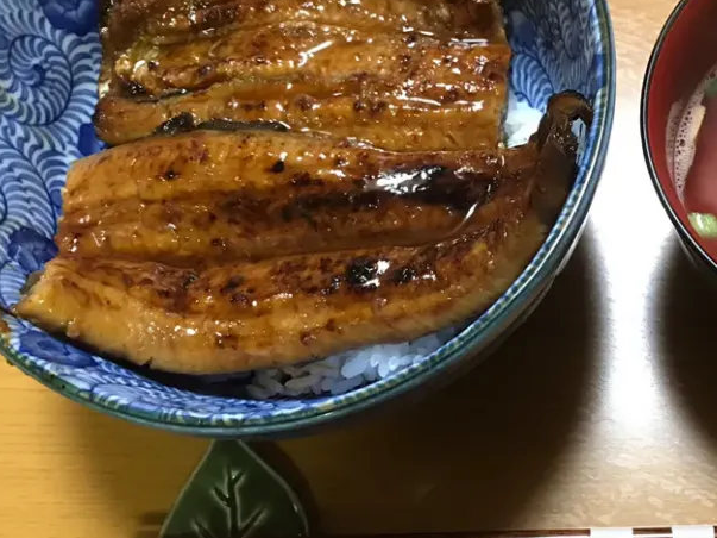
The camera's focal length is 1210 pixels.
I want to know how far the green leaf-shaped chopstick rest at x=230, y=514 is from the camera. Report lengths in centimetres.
It's about 29.5 cm away.

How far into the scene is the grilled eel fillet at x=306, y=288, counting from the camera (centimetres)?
About 28.0 cm from the camera.

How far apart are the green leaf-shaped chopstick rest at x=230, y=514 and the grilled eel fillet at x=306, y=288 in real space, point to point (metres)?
Straight line: 0.062 m.

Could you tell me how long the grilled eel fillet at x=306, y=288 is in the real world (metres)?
Looks like 0.123 m.

